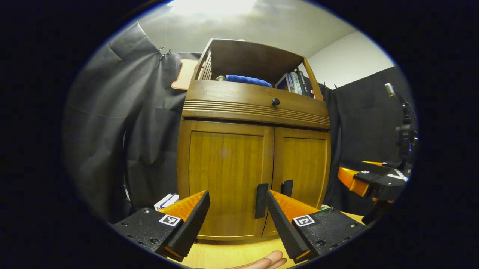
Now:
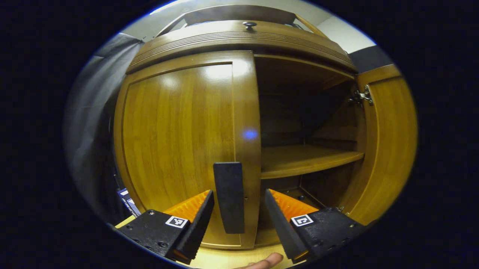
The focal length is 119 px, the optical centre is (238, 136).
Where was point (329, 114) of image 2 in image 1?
hidden
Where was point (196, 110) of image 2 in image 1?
[246, 160]
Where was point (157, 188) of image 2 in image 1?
[215, 198]
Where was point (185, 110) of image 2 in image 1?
[240, 159]
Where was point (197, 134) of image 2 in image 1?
[246, 171]
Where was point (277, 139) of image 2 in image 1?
hidden
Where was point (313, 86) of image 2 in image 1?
hidden
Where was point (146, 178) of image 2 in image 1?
hidden
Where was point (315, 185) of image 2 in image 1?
hidden
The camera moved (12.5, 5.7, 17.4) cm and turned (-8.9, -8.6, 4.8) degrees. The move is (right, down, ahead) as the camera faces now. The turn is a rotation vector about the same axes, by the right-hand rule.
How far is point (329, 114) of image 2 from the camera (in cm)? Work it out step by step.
Match in image 1: hidden, so can't triangulate
Estimated depth: about 29.1 cm
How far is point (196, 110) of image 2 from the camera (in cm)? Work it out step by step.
Match in image 1: (246, 160)
Lens distortion: too large to triangulate
Estimated depth: about 14.1 cm
